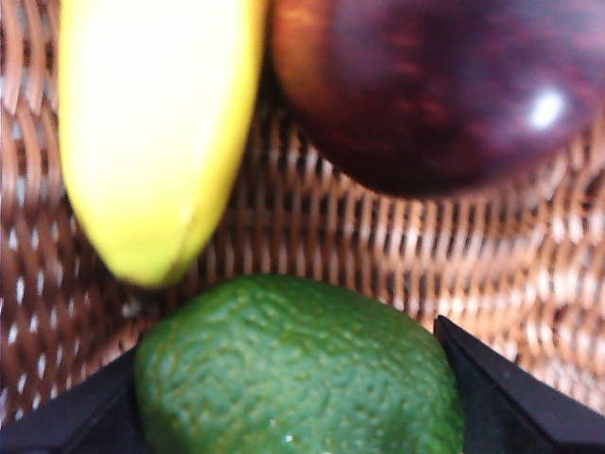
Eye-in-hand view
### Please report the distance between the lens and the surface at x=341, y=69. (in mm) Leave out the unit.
73

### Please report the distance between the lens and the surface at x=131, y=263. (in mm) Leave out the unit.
90

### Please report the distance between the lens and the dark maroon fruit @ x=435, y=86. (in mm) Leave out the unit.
70

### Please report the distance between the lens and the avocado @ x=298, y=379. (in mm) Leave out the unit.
76

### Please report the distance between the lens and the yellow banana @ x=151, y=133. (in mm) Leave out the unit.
82

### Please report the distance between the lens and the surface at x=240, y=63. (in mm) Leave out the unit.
81

